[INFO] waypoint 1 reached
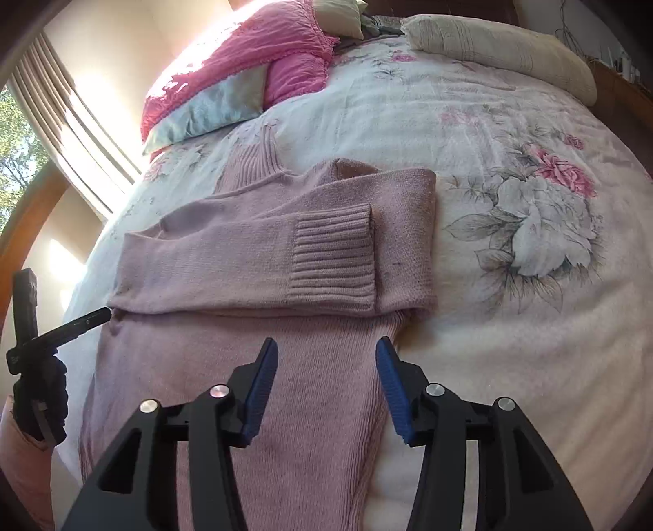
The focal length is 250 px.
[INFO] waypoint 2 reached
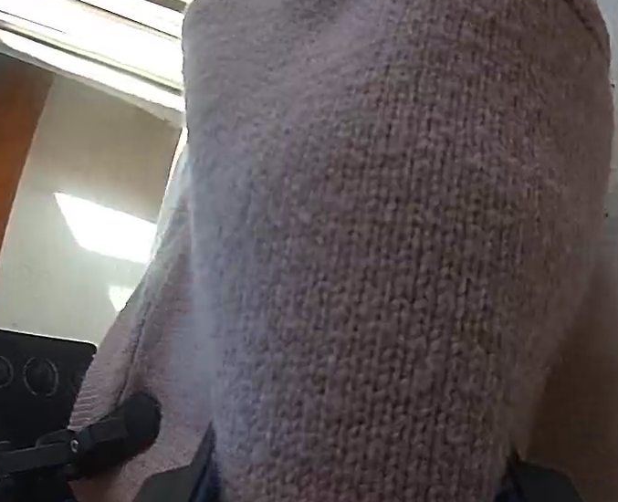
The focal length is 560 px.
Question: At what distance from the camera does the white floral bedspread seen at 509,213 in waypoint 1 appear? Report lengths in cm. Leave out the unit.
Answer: 19.5

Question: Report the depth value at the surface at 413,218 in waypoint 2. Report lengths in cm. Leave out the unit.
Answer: 8.7

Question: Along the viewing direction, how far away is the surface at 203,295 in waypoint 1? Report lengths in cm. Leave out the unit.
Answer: 24.2

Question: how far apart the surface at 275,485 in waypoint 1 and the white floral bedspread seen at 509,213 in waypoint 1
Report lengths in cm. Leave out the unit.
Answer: 31.8

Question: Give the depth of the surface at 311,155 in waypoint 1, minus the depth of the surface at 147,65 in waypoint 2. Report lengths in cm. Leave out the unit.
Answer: -82.7

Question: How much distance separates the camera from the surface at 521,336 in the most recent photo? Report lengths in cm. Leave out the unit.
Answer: 8.8

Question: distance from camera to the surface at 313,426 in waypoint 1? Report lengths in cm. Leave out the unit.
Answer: 15.5

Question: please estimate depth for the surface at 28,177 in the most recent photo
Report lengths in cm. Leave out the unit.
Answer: 115.5

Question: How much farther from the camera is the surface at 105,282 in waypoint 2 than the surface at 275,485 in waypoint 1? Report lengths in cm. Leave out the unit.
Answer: 111.7

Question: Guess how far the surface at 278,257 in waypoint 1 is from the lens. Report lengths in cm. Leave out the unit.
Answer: 23.2

